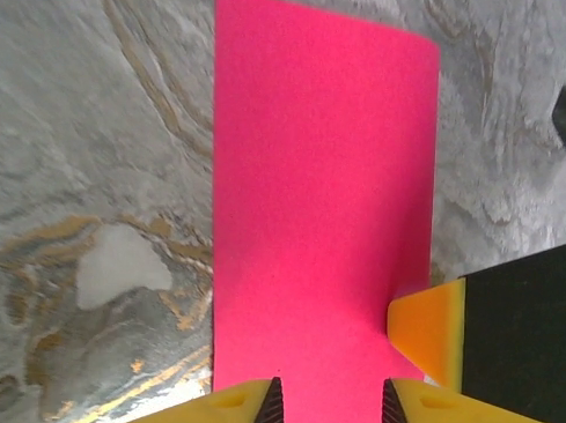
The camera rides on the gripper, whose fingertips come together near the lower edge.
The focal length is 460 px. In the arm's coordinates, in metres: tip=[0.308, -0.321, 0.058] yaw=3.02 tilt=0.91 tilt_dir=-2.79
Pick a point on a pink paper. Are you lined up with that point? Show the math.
Pink paper: at (326, 94)
Going straight down, the gripper lands at: (213, 356)
Offset right in the picture ≈ 0.041 m
Offset up in the picture ≈ 0.075 m
Picture right, in the arm's axes = (cos(yaw), sin(yaw)) = (cos(3.02), sin(3.02)) = (-0.993, 0.121)
Picture up, in the arm's axes = (-sin(yaw), cos(yaw)) = (-0.121, -0.993)
Move = offset right × picture right + offset up × picture up = 0.041 × (-0.993, 0.121) + 0.075 × (-0.121, -0.993) = (-0.050, -0.070) m
Goal = tip + move = (0.308, -0.321) + (-0.050, -0.070) = (0.258, -0.391) m
Distance to move = √((-0.050)² + (-0.070)²) = 0.086 m
Lined up (within 0.02 m)? 0.086 ≥ 0.02, so no
